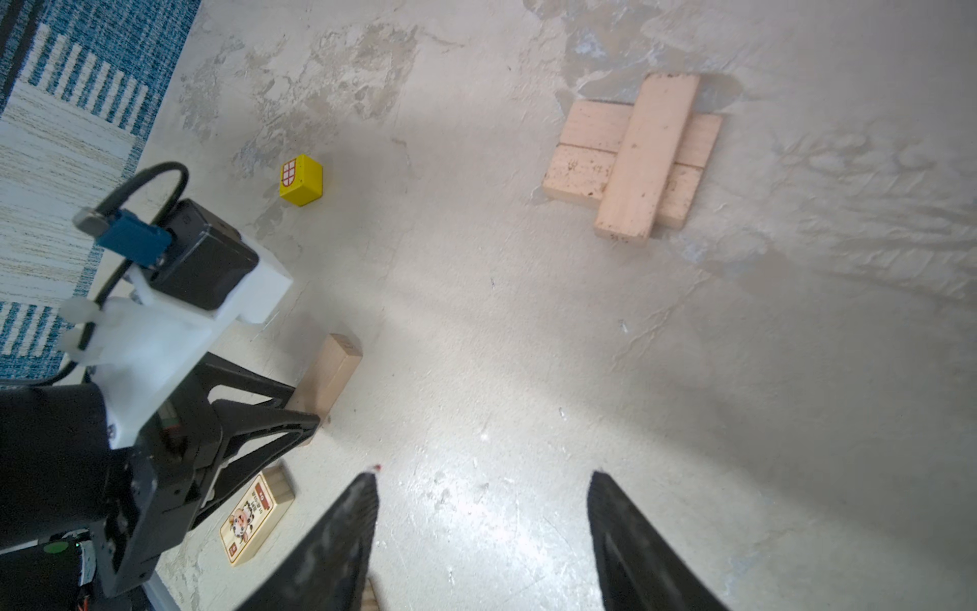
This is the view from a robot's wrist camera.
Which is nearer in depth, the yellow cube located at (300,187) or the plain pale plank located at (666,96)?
The plain pale plank.
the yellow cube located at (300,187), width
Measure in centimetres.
Roughly 3.2 centimetres.
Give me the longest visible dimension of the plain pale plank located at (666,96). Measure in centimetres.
Roughly 7.7 centimetres.
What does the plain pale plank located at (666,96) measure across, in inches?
Roughly 1.0 inches.
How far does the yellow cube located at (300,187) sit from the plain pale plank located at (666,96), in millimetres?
Roughly 261 millimetres.
